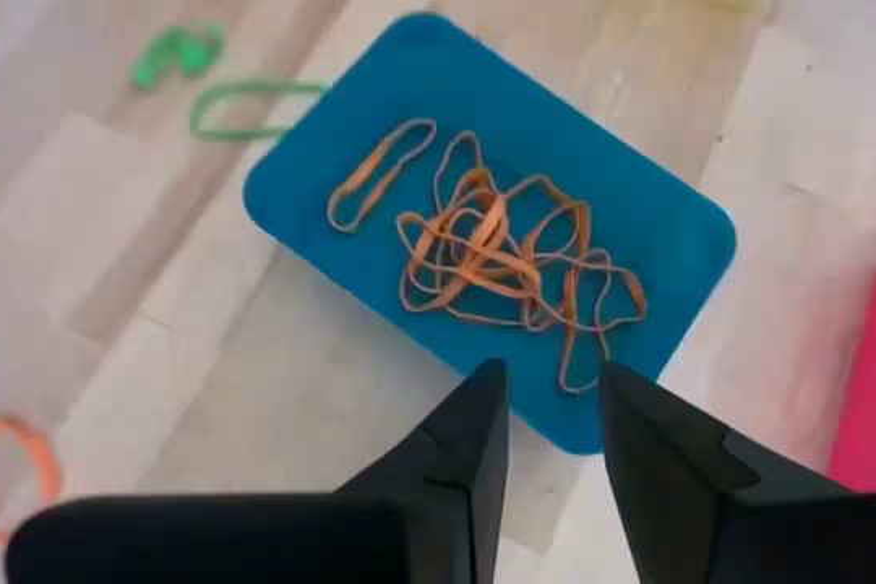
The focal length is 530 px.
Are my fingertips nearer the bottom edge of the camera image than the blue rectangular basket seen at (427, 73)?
yes
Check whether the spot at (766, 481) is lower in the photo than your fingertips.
yes
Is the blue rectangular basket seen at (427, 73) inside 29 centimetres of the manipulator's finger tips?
yes
